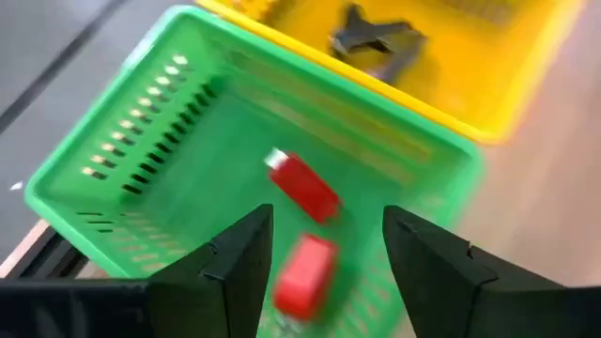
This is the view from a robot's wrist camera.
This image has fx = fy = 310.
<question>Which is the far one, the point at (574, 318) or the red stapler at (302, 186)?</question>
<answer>It would be the red stapler at (302, 186).</answer>
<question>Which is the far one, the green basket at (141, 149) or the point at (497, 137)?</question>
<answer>It would be the green basket at (141, 149).</answer>
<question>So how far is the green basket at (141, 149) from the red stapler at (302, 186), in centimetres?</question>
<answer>The distance is about 8.9 cm.</answer>
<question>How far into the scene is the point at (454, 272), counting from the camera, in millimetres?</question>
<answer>64 mm from the camera.</answer>
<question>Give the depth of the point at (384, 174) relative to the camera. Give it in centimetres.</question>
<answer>Roughly 16.4 cm.</answer>
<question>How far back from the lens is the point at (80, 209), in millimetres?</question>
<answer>About 135 mm.</answer>
